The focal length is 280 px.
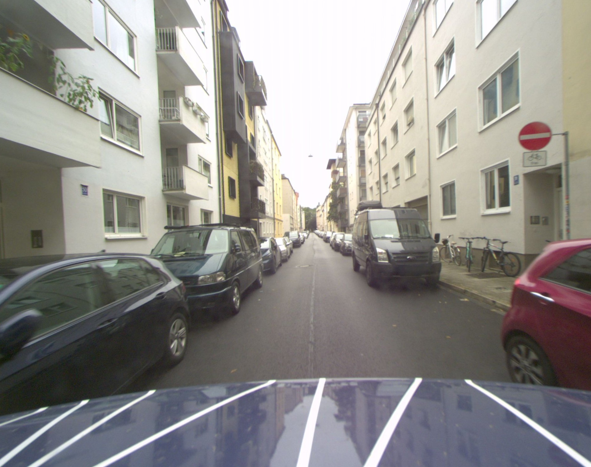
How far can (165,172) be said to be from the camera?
13.7m

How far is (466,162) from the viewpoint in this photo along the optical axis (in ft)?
31.7

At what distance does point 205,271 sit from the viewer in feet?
17.6

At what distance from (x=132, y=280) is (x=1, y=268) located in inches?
230

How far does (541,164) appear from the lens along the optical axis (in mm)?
5273

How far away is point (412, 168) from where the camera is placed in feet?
55.6

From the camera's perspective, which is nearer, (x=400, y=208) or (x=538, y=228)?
(x=538, y=228)

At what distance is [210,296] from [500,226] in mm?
8152

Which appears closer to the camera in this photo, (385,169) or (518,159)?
(518,159)

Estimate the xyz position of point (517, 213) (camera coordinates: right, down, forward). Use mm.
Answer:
(6029, -556, 7142)

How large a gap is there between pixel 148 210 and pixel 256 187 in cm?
1562

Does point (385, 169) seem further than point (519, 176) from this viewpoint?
Yes

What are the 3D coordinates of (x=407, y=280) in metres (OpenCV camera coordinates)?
(2.87, 1.19, 6.97)

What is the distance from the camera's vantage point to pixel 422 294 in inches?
282

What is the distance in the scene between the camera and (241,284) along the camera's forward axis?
6470 millimetres

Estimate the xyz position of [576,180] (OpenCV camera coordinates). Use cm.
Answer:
(556, -104, 508)

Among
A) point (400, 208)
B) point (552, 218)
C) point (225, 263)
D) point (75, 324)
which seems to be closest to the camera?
point (75, 324)

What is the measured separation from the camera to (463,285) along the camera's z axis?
740cm

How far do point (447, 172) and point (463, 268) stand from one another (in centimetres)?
453

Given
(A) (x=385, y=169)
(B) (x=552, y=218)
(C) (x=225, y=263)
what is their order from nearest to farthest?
1. (C) (x=225, y=263)
2. (B) (x=552, y=218)
3. (A) (x=385, y=169)

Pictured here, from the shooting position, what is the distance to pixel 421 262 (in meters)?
7.01

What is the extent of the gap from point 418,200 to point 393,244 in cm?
857

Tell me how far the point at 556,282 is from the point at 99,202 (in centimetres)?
953
